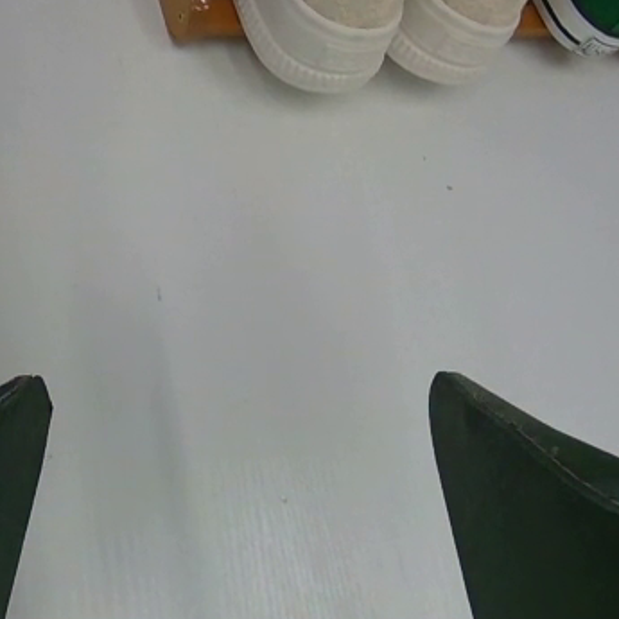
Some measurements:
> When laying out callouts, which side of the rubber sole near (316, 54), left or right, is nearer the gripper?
Left
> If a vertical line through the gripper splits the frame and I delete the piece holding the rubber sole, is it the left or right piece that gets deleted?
Right
